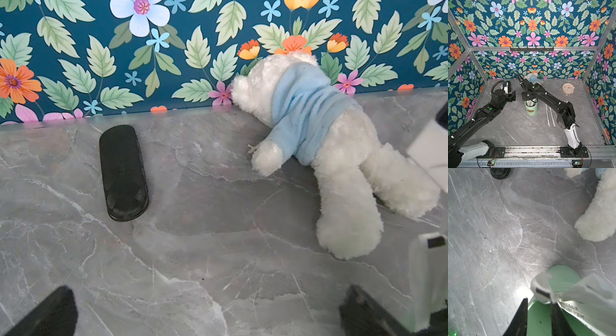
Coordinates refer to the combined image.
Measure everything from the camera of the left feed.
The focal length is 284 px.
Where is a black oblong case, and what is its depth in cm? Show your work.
Location: (124, 178)
Opposite edges: (102, 176), (144, 170)
Apparent span = √((144 − 102)² + (176 − 170)²) = 42 px
True span ≈ 6.0 cm
Depth = focal length × true span / apparent span = 284 × 6.0 / 42 = 40.6 cm
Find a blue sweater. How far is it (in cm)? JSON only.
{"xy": [313, 129], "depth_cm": 37.7}
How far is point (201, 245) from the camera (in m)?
0.374
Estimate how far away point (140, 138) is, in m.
0.495
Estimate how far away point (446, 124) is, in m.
0.129
